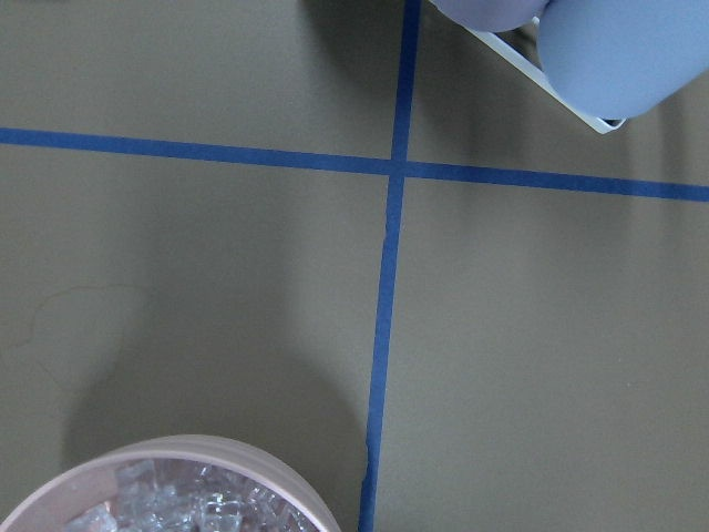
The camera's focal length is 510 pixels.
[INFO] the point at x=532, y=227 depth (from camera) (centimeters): 33
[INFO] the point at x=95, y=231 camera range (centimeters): 33
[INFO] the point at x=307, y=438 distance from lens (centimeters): 34
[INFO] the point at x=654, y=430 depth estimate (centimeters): 34
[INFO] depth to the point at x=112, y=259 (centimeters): 33
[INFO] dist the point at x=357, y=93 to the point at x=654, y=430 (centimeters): 30
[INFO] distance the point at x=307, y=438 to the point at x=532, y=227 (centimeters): 20
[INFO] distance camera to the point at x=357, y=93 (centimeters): 33
